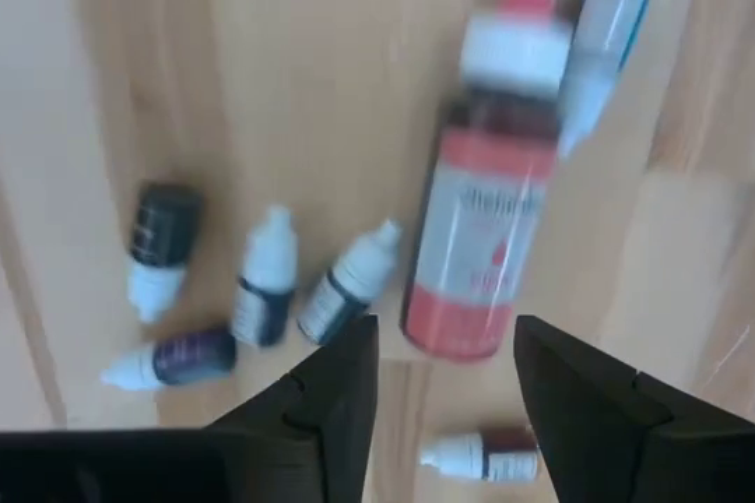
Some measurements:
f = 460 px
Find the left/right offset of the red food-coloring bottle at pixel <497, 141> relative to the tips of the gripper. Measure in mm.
right: 14 millimeters
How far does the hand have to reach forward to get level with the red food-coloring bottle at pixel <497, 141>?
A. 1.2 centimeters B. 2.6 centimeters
B. 2.6 centimeters
